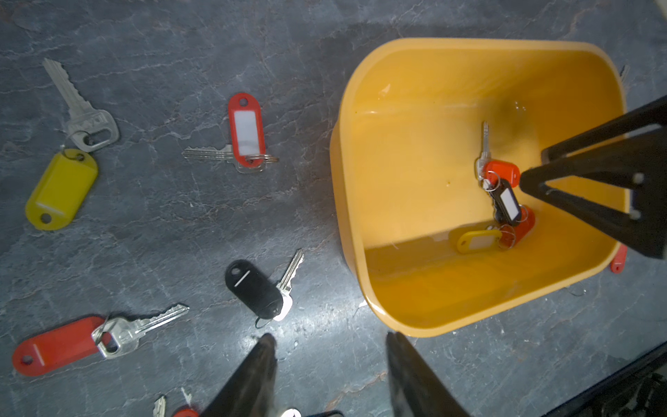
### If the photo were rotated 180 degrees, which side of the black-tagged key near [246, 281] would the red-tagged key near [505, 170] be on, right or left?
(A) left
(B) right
A

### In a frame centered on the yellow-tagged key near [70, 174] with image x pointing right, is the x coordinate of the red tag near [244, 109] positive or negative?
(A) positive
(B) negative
A

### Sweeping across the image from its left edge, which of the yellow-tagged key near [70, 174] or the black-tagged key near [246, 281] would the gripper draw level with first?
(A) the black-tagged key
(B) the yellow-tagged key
B

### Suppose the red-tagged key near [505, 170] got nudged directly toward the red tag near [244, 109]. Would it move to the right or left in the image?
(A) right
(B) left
B

